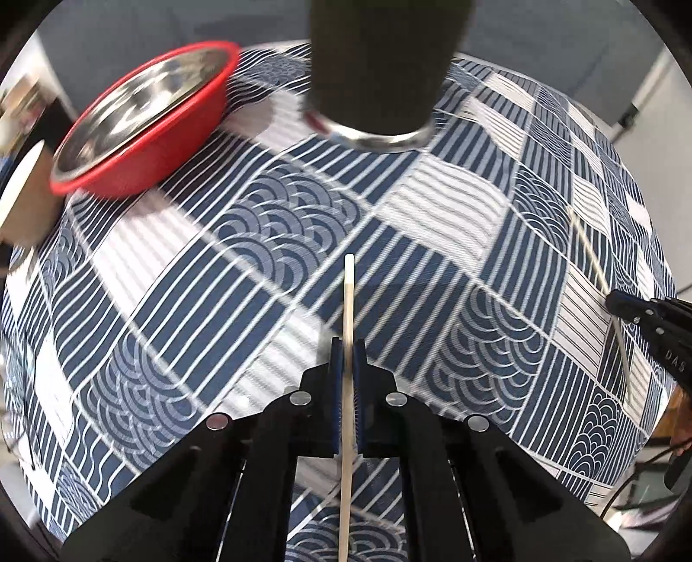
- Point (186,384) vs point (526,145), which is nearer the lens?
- Point (186,384).
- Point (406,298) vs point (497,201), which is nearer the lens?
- Point (406,298).
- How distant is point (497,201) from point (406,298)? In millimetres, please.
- 112 millimeters.
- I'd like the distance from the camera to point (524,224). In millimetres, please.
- 168 millimeters.
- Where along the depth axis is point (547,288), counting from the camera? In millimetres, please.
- 152 millimeters.
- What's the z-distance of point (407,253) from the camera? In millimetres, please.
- 150 millimeters.
